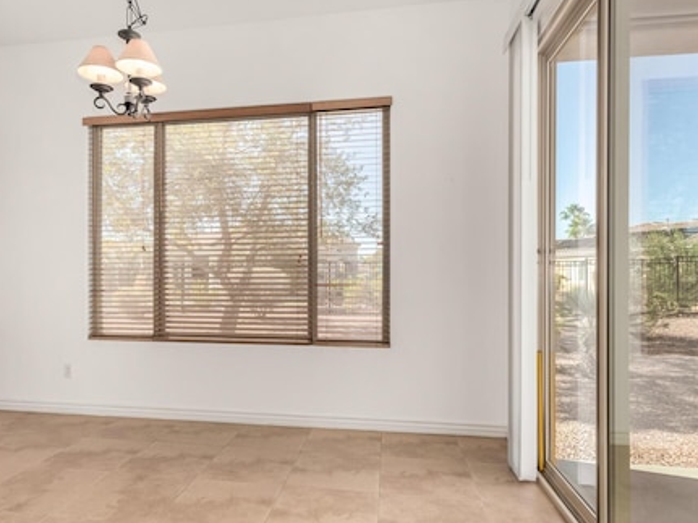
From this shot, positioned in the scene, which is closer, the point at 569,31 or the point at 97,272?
the point at 569,31

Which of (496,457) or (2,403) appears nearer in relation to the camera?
(496,457)

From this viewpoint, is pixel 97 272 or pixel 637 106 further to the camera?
pixel 97 272

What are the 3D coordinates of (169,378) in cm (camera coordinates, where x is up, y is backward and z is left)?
(-99, -405, 153)

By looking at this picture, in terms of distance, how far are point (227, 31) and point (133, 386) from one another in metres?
3.09

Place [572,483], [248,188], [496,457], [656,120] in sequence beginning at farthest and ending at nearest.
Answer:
[248,188]
[496,457]
[572,483]
[656,120]

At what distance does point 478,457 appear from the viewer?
338 centimetres

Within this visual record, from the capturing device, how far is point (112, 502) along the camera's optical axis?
2.50 m

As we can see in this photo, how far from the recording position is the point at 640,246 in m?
1.98

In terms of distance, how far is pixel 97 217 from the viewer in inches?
163

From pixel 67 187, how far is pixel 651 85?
4.20 meters

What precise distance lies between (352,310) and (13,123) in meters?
3.45

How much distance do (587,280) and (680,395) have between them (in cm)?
79

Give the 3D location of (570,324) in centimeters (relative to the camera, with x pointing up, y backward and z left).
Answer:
(-33, -269, -113)

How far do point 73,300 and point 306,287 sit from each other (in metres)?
2.07

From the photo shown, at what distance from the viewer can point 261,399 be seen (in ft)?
13.0

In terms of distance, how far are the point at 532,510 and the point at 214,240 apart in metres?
2.87

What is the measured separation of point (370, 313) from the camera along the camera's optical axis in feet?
12.9

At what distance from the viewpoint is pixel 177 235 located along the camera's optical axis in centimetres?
405

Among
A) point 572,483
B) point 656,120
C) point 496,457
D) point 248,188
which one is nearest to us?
point 656,120

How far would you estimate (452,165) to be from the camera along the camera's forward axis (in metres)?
3.87

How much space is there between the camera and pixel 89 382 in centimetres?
411

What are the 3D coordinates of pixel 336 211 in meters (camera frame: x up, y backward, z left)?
(0.39, -3.95, 0.12)
